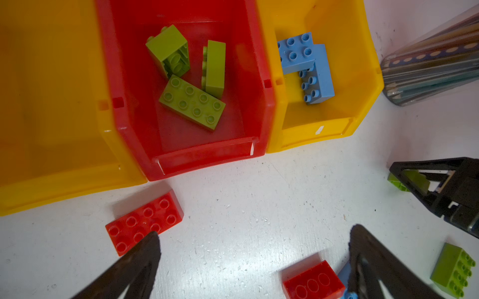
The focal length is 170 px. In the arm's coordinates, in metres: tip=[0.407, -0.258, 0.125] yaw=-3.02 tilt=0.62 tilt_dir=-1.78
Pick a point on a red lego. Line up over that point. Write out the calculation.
Red lego: pixel (143, 222)
Going straight down, the gripper lands at: (217, 204)
Offset right in the image ~ -0.075 m
Offset up in the image ~ -0.010 m
Image right, in the arm's axes = (cos(yaw), sin(yaw)) = (cos(-3.02), sin(-3.02)) = (-0.993, -0.121)
Image up, in the arm's axes = (-sin(yaw), cos(yaw)) = (0.121, -0.993)
Move = offset right * image right + offset up * image up = -0.075 * (-0.993, -0.121) + (-0.010) * (0.121, -0.993) = (0.073, 0.019) m
Goal = tip + move = (0.407, -0.258) + (0.073, 0.019) = (0.480, -0.239) m
Distance to move = sqrt(0.073**2 + 0.019**2) = 0.075 m
Lined up before the move (within 0.02 m)? 0.075 >= 0.02, so no
